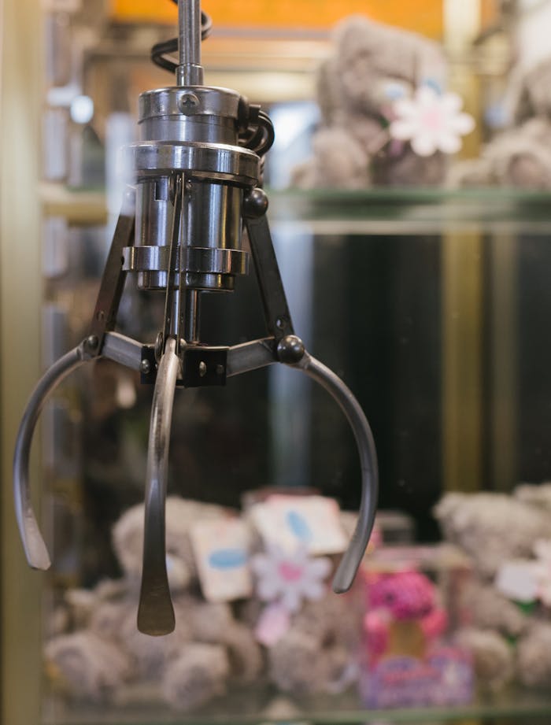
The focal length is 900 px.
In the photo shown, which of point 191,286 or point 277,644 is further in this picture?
point 277,644

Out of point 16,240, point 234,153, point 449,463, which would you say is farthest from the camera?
point 449,463

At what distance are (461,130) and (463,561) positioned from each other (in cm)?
41

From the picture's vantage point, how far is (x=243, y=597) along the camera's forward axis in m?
0.81

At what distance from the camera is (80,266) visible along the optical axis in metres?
0.87

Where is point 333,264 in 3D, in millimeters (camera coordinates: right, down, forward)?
(61, -103, 942)

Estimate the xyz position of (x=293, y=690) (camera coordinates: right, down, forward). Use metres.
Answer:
(0.02, 0.29, 0.79)

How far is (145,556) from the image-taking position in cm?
27

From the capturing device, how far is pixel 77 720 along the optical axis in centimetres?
78

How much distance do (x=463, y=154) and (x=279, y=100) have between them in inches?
7.6

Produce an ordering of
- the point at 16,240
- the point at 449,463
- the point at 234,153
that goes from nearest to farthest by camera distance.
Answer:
the point at 234,153
the point at 16,240
the point at 449,463

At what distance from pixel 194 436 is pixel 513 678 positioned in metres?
0.37

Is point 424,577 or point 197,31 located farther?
point 424,577

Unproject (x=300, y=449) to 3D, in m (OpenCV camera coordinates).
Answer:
(0.03, 0.09, 0.92)

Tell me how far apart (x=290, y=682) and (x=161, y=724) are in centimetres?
12

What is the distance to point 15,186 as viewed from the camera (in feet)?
2.52

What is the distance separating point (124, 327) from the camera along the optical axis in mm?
876

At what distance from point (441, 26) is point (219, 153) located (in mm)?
724

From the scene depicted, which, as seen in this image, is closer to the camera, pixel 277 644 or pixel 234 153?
pixel 234 153

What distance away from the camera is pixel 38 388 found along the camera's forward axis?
36cm

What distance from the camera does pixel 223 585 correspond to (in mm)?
803

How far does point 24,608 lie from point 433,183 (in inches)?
20.9

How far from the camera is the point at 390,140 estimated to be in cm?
84
